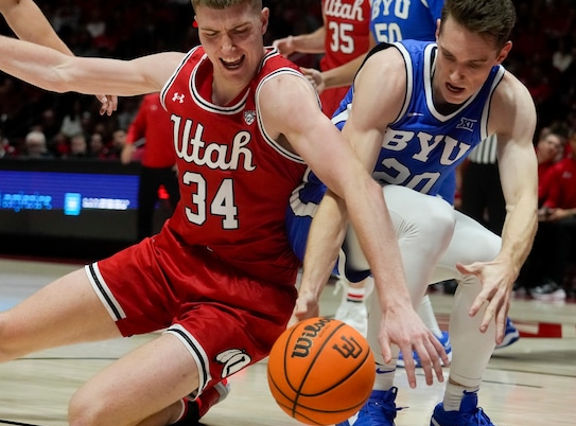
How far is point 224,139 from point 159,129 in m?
6.86

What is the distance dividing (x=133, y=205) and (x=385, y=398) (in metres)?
8.30

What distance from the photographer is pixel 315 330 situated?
3146 millimetres

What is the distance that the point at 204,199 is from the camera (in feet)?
12.6

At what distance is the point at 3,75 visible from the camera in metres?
17.8

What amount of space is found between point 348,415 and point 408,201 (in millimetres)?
819

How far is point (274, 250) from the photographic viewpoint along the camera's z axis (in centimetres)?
387

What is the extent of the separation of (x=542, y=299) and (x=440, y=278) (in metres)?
6.88

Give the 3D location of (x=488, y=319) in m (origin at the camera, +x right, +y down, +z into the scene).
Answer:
(0.59, 0.31, 3.15)

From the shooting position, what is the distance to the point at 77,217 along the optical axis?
39.1ft

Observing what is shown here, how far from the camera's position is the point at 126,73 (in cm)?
394

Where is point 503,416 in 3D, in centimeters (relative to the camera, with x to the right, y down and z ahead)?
(90, 85, 447)

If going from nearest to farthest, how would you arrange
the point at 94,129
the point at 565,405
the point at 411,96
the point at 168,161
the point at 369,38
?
the point at 411,96 < the point at 565,405 < the point at 369,38 < the point at 168,161 < the point at 94,129

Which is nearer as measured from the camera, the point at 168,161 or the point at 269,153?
the point at 269,153

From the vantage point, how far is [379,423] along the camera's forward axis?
3.47 m

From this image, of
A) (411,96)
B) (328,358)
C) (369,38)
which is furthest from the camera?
(369,38)

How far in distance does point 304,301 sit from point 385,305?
0.24 metres

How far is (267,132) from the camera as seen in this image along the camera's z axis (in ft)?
12.0

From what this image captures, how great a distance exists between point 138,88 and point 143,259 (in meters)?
0.64

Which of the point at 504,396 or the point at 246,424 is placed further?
the point at 504,396

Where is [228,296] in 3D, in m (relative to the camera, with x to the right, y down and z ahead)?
(-0.21, 0.30, 3.79)

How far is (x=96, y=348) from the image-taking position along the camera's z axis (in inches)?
238

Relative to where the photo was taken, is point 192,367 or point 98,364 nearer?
point 192,367
